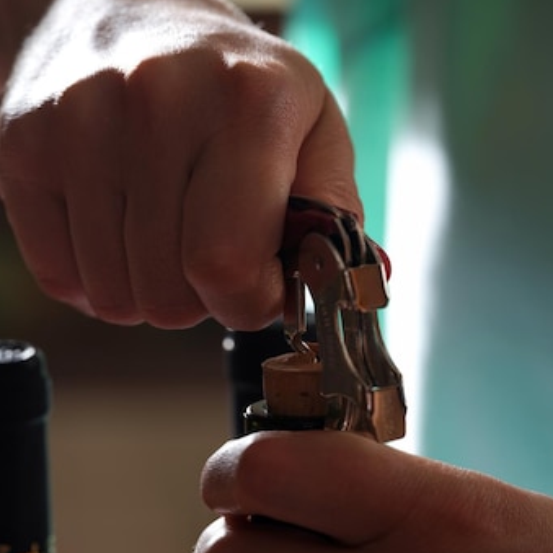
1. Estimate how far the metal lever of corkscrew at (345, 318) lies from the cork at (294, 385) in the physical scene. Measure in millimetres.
22 millimeters
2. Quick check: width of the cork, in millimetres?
18 millimeters
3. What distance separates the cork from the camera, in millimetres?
550 millimeters
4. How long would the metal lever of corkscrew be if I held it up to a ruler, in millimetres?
64 millimeters
